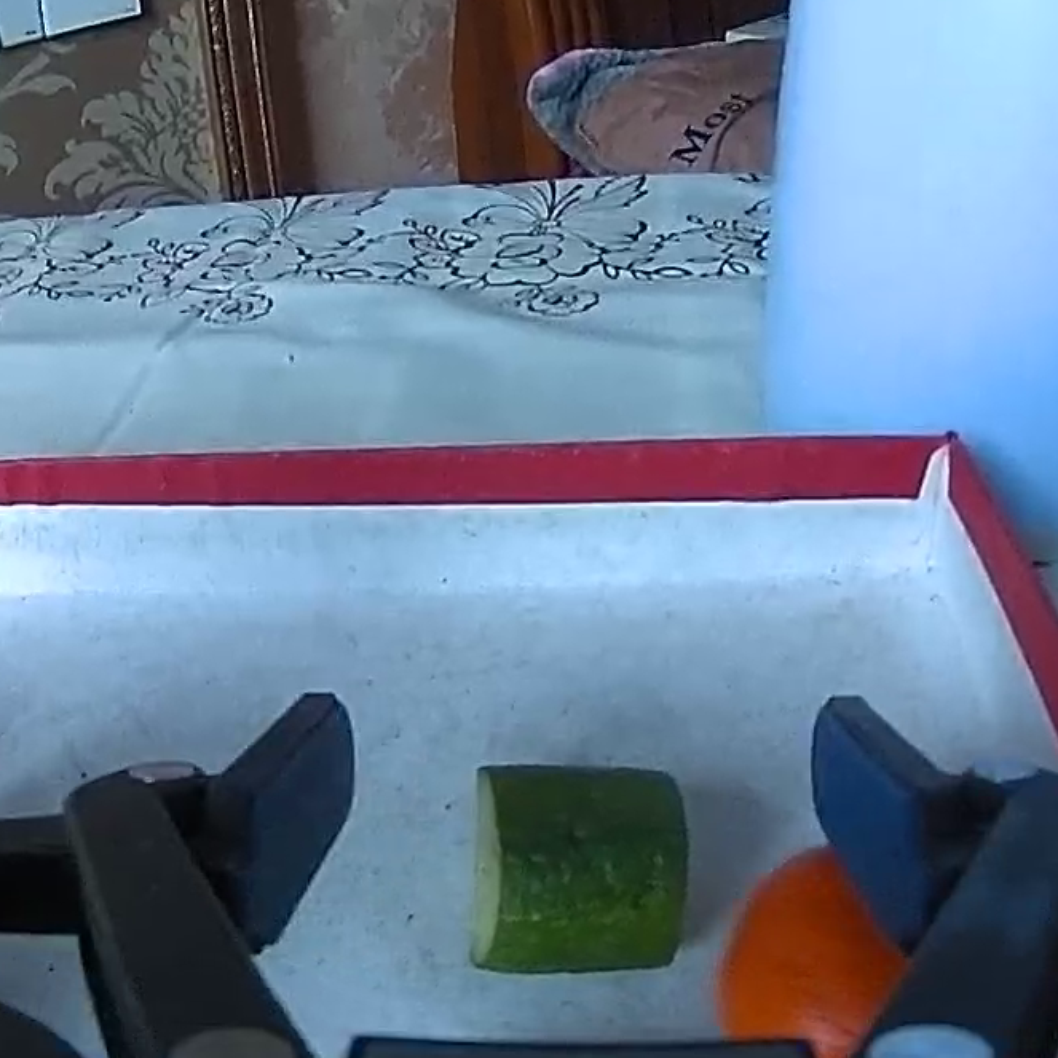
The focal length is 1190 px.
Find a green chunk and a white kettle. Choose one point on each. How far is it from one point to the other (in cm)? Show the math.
Green chunk: at (578, 854), depth ~ 15.9 cm
White kettle: at (1057, 213), depth ~ 24.7 cm
Offset across the image ~ 15.1 cm
Depth offset = 24.7 - 15.9 = 8.8 cm
Total distance = sqrt(offset across the image**2 + depth offset**2) = sqrt(15.1**2 + 8.8**2) = 17.5 cm
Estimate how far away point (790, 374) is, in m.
0.311
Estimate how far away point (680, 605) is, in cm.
25.2
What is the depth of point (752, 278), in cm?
42.7
